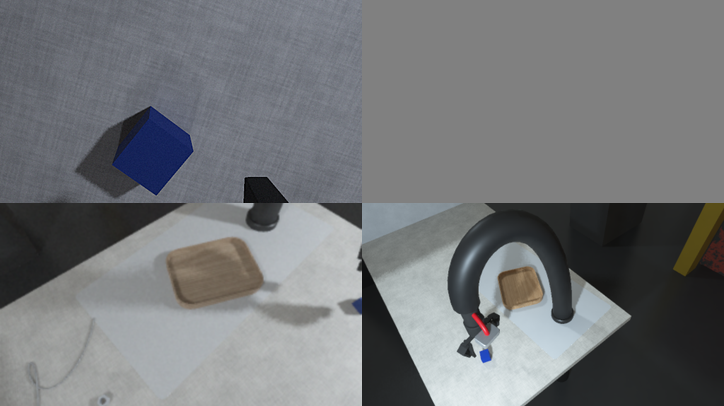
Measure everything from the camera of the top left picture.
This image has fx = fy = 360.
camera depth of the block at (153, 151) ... 19.8 cm.
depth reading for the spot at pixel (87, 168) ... 22.9 cm.
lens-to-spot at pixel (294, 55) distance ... 21.9 cm.
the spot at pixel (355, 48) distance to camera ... 21.9 cm.
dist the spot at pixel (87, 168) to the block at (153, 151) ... 5.6 cm.
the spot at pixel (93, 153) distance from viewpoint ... 22.7 cm.
